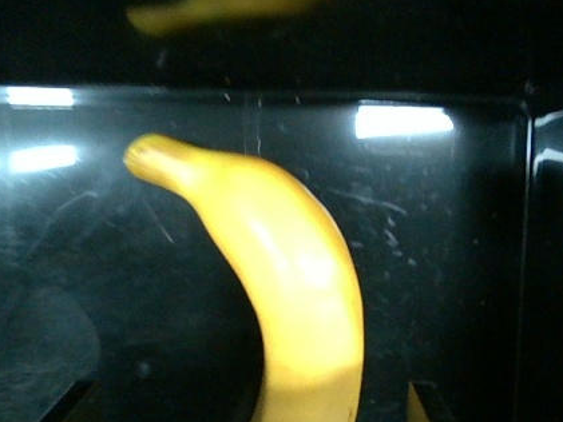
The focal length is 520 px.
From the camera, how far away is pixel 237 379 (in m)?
0.20

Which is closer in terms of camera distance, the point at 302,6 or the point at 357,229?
the point at 302,6

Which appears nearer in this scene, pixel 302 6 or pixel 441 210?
pixel 302 6

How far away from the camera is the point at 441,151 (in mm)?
201

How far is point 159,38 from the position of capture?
138 millimetres

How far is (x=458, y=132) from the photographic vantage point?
0.20 meters

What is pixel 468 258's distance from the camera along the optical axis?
0.20 m

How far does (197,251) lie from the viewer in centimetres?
19.9

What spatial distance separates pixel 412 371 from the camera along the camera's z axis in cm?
20.6

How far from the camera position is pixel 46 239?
19.5 cm

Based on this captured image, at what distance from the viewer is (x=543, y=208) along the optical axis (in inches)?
7.76

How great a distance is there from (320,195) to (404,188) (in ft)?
0.11

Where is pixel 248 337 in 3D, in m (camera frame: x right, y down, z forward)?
(-0.013, 0.049, 0.202)

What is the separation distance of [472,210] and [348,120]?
0.200 ft

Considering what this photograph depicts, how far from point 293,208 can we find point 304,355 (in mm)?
46

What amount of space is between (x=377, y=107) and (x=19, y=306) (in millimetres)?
156

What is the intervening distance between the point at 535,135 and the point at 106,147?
0.541 ft

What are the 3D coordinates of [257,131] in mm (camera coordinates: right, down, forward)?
(-9, -30, 197)

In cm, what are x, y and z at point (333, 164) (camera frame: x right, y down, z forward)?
(2.0, -1.8, 19.9)

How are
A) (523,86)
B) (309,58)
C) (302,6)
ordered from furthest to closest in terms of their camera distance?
(523,86)
(309,58)
(302,6)

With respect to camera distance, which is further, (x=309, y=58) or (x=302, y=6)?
(x=309, y=58)

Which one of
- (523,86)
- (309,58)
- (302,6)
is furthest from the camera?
(523,86)

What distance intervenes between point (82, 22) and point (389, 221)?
12.8 centimetres
